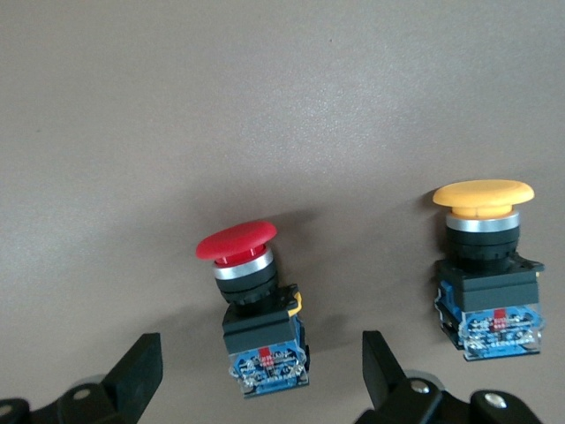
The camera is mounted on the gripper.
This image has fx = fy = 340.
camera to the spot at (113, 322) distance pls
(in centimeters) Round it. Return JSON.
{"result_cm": 19}
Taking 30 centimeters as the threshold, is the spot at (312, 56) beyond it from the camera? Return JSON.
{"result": false}
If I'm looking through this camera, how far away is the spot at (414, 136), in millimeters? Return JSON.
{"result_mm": 168}
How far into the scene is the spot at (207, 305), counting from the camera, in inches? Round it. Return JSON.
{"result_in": 7}
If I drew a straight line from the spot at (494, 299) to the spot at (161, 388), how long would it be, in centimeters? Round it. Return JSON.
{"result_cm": 18}
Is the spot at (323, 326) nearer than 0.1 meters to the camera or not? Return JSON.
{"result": false}
